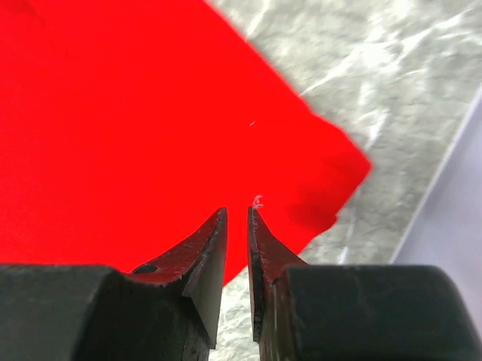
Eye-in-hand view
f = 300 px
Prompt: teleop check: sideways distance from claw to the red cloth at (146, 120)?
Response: left by 65 mm

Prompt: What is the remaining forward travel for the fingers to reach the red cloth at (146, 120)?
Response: about 79 mm

